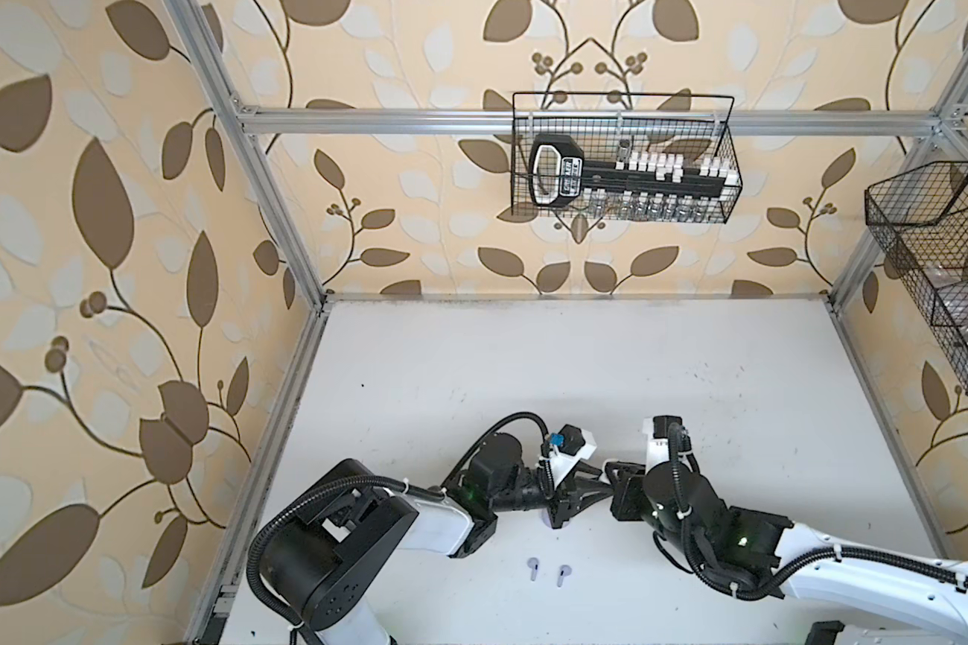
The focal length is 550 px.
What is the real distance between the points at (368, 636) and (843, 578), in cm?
49.5
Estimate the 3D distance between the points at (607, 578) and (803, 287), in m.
0.802
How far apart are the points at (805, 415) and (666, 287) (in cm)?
39.7
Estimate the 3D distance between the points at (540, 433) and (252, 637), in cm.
52.1
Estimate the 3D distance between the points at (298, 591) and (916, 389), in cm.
106.4
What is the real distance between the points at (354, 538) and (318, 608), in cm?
6.0
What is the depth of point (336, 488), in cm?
47.3
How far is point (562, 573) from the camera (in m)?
0.843
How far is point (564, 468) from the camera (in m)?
0.749
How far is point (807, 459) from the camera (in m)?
0.974
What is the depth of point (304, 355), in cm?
119.0
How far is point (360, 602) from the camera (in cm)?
50.2
